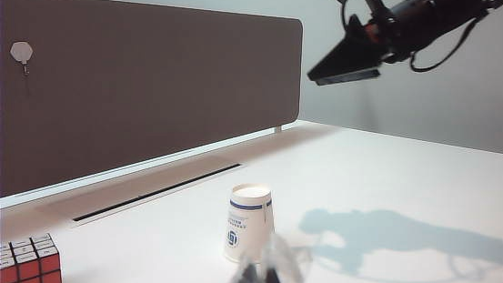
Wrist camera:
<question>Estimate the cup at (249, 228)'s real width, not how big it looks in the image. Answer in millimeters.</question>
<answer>Approx. 61 mm</answer>
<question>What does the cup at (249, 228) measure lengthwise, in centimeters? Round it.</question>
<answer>Approx. 9 cm</answer>
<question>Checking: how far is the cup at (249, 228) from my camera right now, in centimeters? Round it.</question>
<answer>Approx. 53 cm</answer>
